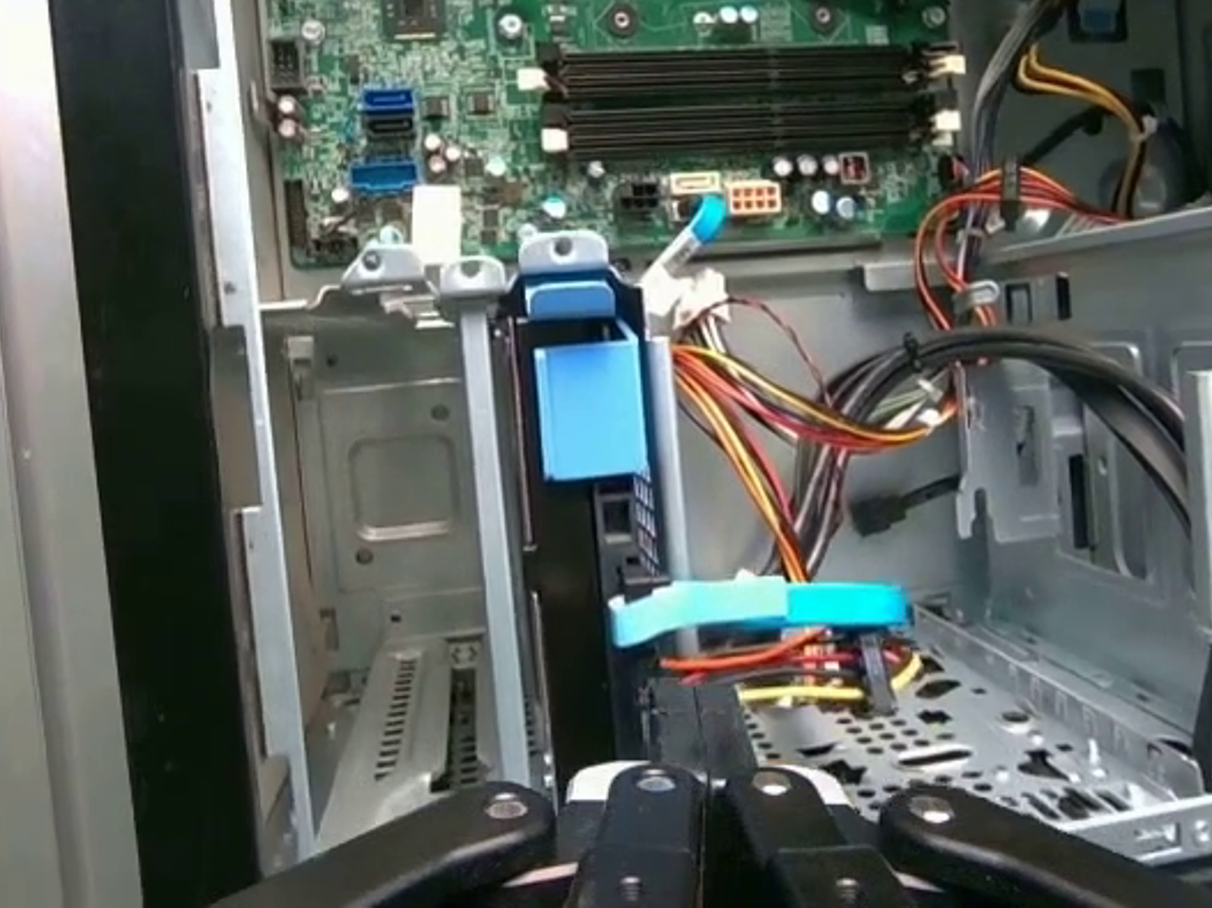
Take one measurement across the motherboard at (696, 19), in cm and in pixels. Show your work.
Physical size ~ 24.1 cm
Edge pixels: (269, 34), (946, 11)
Size in pixels = sqrt((946 - 269)**2 + (34 - 11)**2) = 677 px
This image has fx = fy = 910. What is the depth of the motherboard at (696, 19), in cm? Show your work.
Depth = focal length * physical size / size in pixels = 910 * 24.1 / 677 = 32.4 cm
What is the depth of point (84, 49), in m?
0.146
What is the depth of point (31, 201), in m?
0.306
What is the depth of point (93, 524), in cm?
31.1
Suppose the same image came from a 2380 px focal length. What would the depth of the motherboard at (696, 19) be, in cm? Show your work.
Depth = focal length * physical size / size in pixels = 2380 * 24.1 / 677 = 84.7 cm
